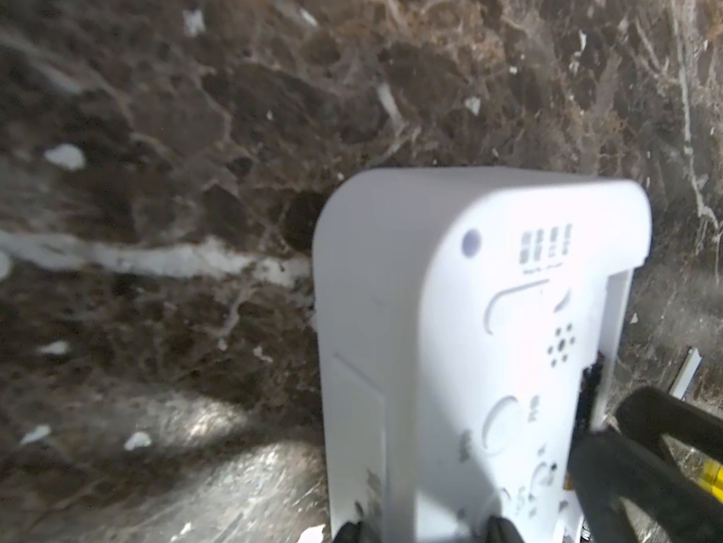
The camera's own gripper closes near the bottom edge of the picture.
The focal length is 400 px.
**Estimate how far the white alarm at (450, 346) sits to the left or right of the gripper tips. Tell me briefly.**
Approximately 0.2 inches right.

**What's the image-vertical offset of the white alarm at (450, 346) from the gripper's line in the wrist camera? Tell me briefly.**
Nudge it 2.1 inches up.

